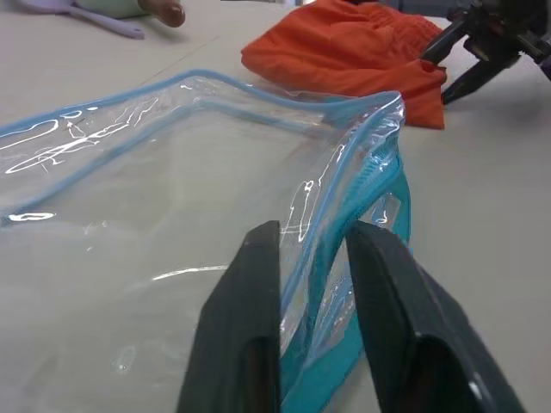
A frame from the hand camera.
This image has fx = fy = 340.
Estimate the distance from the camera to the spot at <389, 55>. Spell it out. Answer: three hundred thirty-eight millimetres
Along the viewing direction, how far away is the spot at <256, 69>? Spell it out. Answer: three hundred thirty-four millimetres
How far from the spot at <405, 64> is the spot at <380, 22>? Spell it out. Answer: seventy millimetres
